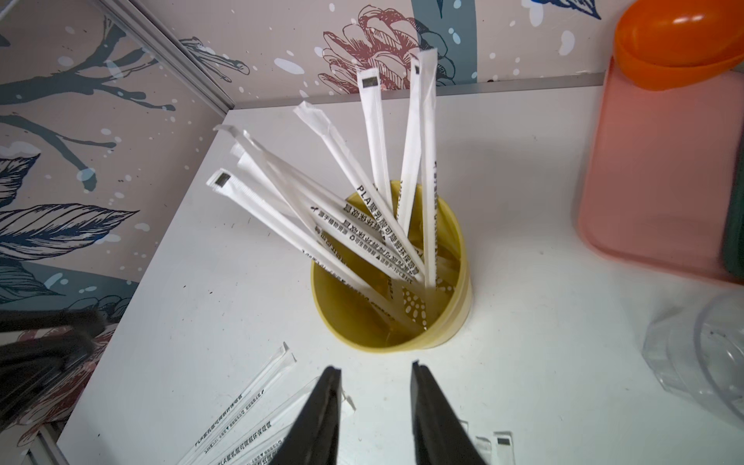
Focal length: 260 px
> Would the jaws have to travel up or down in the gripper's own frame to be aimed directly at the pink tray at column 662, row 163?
Up.
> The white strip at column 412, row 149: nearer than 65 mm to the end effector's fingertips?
No.
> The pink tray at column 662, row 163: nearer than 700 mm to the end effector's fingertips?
Yes.
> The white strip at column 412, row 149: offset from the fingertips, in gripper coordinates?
Right: 24 mm, up: 55 mm, forward: 112 mm.
